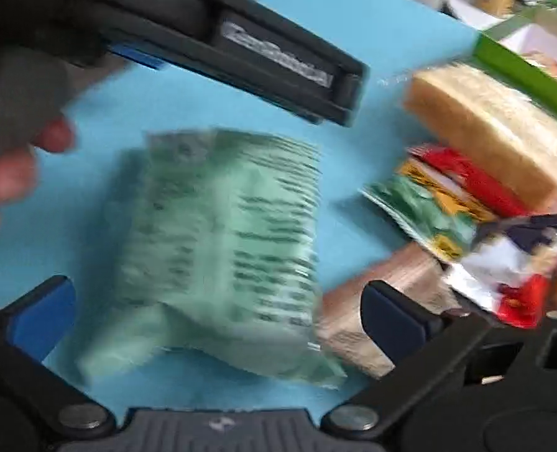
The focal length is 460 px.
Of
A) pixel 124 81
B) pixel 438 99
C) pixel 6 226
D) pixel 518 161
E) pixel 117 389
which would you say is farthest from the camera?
pixel 124 81

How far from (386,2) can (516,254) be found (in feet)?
1.19

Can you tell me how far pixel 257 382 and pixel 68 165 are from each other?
151 mm

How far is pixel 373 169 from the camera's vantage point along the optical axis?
270 mm

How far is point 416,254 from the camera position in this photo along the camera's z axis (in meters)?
0.21

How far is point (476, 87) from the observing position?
0.25 m

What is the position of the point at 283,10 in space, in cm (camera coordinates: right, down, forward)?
(0.8, -19.5, 38.9)

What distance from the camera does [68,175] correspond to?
226mm

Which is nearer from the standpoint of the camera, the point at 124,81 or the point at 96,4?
the point at 96,4

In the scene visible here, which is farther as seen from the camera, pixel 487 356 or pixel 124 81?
pixel 124 81

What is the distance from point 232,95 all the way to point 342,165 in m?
0.09

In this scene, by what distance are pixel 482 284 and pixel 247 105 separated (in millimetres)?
177

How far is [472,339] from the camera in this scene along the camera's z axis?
8.2cm

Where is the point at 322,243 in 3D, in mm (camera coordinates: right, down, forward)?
(21, 9, 226)

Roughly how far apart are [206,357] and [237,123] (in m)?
0.15

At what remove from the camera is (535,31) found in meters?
0.41

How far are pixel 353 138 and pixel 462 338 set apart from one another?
8.53 inches

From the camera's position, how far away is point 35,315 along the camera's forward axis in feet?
0.31

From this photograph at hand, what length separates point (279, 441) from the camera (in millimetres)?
55

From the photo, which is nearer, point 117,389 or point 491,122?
point 117,389

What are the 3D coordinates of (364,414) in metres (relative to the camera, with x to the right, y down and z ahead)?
(0.013, 0.027, 0.062)

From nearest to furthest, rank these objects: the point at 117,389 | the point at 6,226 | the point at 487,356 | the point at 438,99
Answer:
the point at 487,356 < the point at 117,389 < the point at 6,226 < the point at 438,99

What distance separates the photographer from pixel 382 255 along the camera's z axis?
227 millimetres
